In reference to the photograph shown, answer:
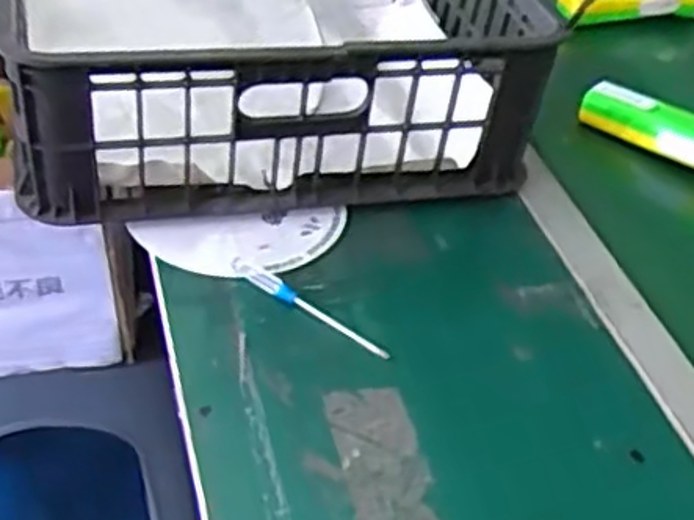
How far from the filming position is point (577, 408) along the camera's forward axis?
59.6 cm

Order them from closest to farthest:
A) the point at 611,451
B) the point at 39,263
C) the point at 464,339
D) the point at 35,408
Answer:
1. the point at 611,451
2. the point at 464,339
3. the point at 39,263
4. the point at 35,408

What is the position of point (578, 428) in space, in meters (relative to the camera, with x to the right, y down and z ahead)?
(0.145, 0.105, 0.583)

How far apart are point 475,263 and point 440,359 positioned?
0.11m

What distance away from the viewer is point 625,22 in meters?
1.09

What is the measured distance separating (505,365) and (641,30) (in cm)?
62.6

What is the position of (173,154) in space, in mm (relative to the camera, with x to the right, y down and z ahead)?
(-124, -75, 666)

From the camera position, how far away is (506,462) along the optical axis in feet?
1.84

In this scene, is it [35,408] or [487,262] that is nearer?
[487,262]

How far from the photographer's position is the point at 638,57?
1106mm

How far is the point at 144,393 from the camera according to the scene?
96.1 cm

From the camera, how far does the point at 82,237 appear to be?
0.78 m

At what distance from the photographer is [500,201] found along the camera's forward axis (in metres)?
0.77

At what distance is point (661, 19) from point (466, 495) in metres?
0.74

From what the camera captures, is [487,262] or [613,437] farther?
[487,262]

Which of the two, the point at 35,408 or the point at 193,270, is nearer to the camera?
the point at 193,270

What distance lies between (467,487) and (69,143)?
34.2 centimetres

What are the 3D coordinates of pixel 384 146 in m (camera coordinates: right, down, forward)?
(0.028, -0.085, 0.709)

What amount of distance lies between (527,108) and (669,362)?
22.3 centimetres

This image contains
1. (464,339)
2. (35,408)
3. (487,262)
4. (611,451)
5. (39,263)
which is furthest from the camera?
(35,408)

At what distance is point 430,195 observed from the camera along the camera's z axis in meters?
0.75

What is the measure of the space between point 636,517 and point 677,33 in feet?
2.36

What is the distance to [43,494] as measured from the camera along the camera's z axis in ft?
4.73
